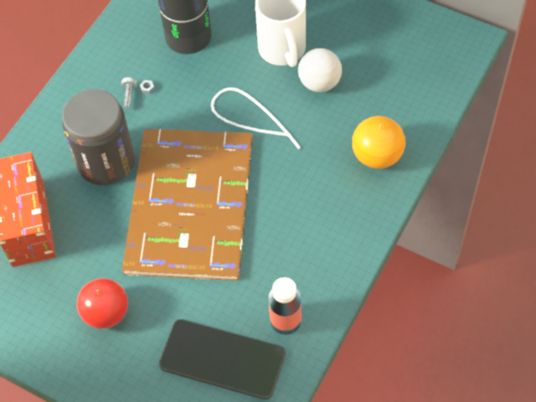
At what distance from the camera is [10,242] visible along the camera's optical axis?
149.6 cm

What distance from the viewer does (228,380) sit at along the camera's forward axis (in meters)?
1.45

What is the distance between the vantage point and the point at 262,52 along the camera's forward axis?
1.72 m

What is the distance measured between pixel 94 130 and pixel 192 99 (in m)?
0.23

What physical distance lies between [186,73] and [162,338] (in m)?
0.45

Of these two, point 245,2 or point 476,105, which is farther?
point 476,105

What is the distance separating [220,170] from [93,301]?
0.29m

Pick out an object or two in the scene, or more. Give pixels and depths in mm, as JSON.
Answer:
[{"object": "mug", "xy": [281, 34], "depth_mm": 1654}, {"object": "box", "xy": [23, 212], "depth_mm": 1507}]

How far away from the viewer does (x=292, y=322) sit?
1.46 meters

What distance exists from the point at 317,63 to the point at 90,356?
0.55 meters

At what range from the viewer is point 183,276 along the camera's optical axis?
153.9 cm

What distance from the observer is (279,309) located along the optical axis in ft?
4.68

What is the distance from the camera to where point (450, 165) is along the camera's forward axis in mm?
2165

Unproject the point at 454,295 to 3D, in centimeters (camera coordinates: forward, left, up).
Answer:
(247.8, -42.6, -21.5)

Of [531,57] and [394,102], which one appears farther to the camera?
[531,57]

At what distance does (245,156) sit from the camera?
162.3 centimetres

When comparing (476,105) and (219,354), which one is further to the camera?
(476,105)

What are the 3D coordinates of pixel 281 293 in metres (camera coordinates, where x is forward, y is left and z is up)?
(1.407, -0.018, -0.120)
